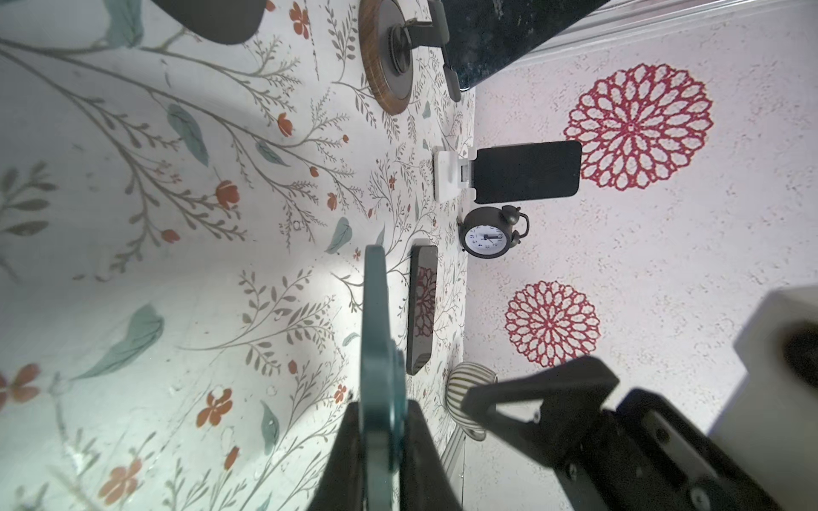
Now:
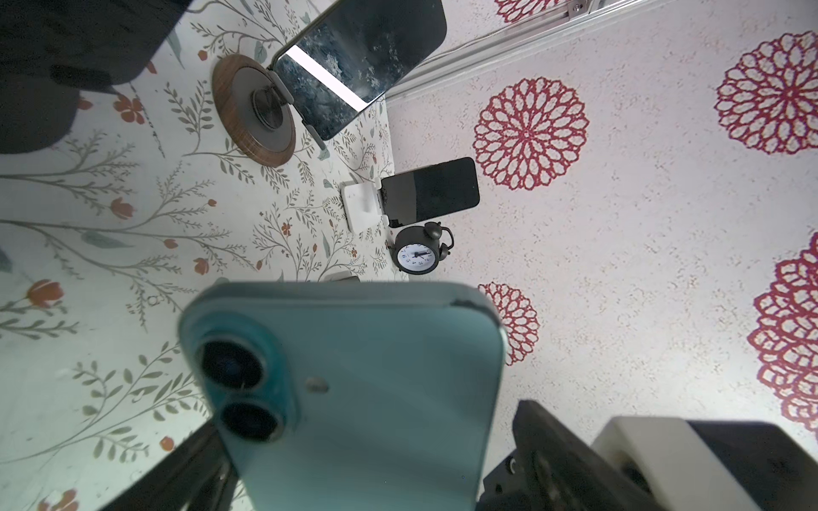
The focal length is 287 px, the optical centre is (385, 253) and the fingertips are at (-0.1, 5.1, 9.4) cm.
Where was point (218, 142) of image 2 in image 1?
[356, 75]
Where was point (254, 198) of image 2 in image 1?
[374, 143]
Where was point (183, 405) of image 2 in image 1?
[306, 334]
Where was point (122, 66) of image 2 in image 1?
out of view
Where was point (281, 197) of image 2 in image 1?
[392, 149]
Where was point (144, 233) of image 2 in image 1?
[297, 155]
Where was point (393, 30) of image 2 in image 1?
out of view
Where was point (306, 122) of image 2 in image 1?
[449, 68]
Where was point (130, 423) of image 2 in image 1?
[271, 339]
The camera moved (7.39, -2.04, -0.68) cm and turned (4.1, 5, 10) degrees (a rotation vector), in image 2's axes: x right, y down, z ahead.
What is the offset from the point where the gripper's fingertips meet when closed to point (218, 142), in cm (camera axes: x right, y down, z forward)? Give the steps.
In image 1: (356, 75)
Lens distortion: small
Without the rotation = (356, 75) rotated by (-4.1, -5, -10) degrees = (304, 109)
Shift in x = 304 - 218 = 86 px
Pixels from centre = 304 - 385 = -81 px
Depth = (focal length * move right - pixels from centre * move ahead) / shift = (287 * 7.39 - (-81) * (-0.68)) / 86 = (2120.93 - 55.08) / 86 = 2065.85 / 86 = 24.0 cm
Right of the camera: about -13.9 cm
Down from the camera: about -8.7 cm
From the fingertips = (right, down, depth) - fingertips = (-13.9, -8.7, 24.0) - (-0.1, 5.1, 9.4) = (-13.8, -13.8, 14.6) cm
Between the fingers? no
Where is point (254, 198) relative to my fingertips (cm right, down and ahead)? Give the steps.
In image 1: (374, 143)
Lens distortion: small
Without the rotation = (374, 143) rotated by (-4.1, -5, -10) degrees = (332, 171)
Shift in x = 332 - 254 = 78 px
Pixels from centre = 332 - 385 = -53 px
Depth = (focal length * move right - pixels from centre * move ahead) / shift = (287 * 7.39 - (-53) * (-0.68)) / 78 = (2120.93 - 36.04) / 78 = 2084.89 / 78 = 26.7 cm
Right of the camera: about -12.1 cm
Down from the camera: about -4.8 cm
From the fingertips = (right, down, depth) - fingertips = (-12.1, -4.8, 26.7) - (-0.1, 5.1, 9.4) = (-12.0, -9.9, 17.3) cm
Between the fingers? no
